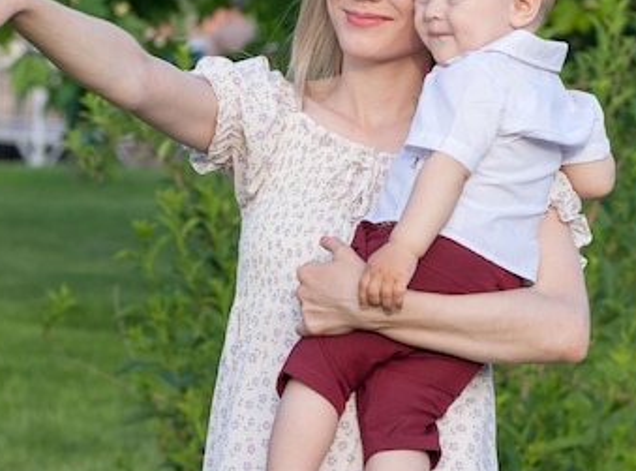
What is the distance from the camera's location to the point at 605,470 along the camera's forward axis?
17.4ft

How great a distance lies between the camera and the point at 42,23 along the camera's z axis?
9.26ft

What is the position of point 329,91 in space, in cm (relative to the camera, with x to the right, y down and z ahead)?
(2, -24, 330)

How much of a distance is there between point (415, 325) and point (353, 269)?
0.12 meters

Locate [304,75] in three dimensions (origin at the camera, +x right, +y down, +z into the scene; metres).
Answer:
(-0.02, -0.26, 3.31)

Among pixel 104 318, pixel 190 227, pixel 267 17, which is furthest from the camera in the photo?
pixel 104 318

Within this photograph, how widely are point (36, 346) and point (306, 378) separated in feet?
28.5

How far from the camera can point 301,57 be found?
131 inches

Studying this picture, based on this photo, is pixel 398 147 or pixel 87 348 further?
pixel 87 348

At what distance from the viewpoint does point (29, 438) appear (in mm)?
8968

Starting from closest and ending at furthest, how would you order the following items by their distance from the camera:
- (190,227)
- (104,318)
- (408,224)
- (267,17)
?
(408,224), (190,227), (267,17), (104,318)

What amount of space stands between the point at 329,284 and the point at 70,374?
7.86 meters

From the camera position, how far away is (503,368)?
5317mm

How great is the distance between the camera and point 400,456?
293 centimetres

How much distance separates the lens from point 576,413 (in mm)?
5238

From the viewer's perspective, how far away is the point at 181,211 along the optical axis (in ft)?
17.9

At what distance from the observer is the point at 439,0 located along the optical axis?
9.76 feet

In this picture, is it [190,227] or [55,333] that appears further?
[55,333]

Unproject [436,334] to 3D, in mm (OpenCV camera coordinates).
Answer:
(170, 143, 2897)

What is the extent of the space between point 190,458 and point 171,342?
1.08ft

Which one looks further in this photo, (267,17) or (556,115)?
(267,17)

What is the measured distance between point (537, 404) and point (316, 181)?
2.19m

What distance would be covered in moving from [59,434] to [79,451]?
1.01 feet
